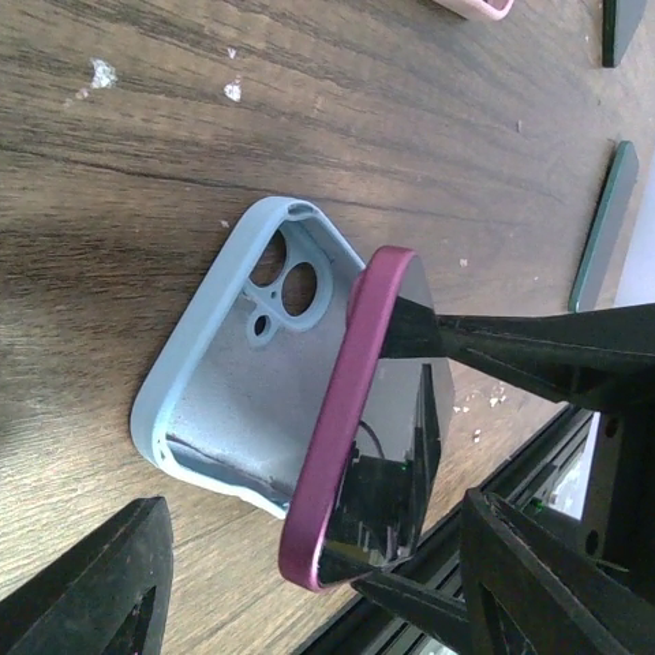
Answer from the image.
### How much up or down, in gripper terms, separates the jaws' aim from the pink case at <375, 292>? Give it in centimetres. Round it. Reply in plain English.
It's 3 centimetres up.

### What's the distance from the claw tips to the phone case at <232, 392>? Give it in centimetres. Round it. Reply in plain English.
6 centimetres from the fingertips.

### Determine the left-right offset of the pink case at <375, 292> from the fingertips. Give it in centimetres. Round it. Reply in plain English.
For the pink case at <375, 292>: 1 centimetre right.

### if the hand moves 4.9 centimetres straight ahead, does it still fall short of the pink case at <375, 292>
No.

